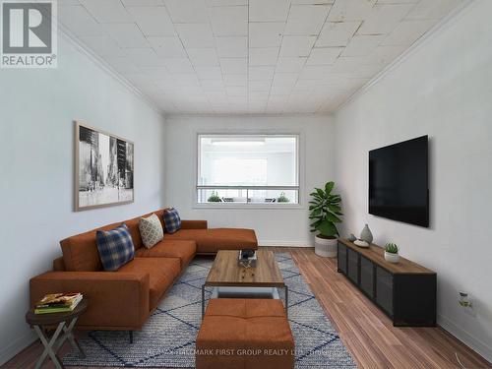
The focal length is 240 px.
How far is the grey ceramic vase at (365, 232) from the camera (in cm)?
322.3
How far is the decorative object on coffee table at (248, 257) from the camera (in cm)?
278.9
